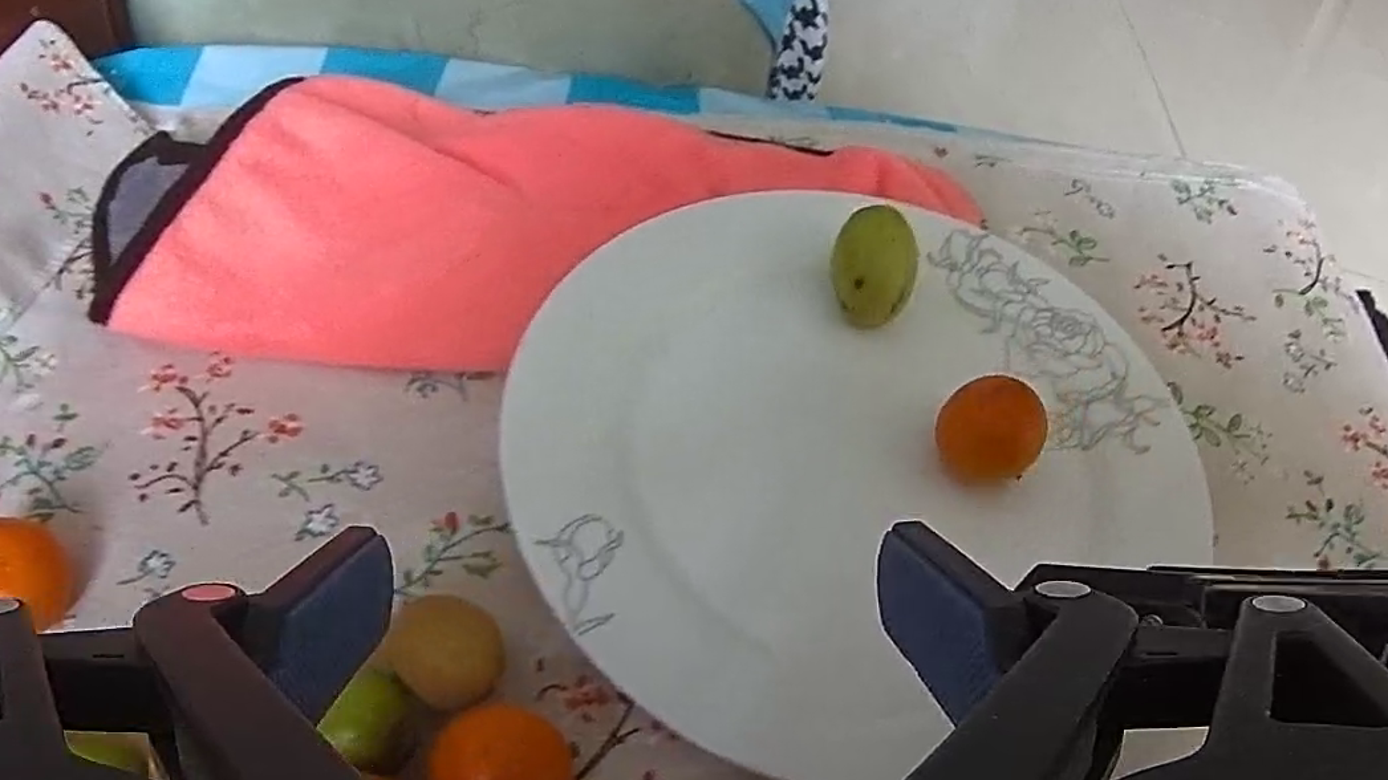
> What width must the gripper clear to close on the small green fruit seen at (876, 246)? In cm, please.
roughly 2.9 cm
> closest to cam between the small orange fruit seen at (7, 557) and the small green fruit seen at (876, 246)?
I'd say the small orange fruit.
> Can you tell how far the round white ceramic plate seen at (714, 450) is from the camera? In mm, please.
The round white ceramic plate seen at (714, 450) sits about 271 mm away.
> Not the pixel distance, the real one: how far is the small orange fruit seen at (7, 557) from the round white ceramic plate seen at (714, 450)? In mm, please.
Straight line: 192 mm.
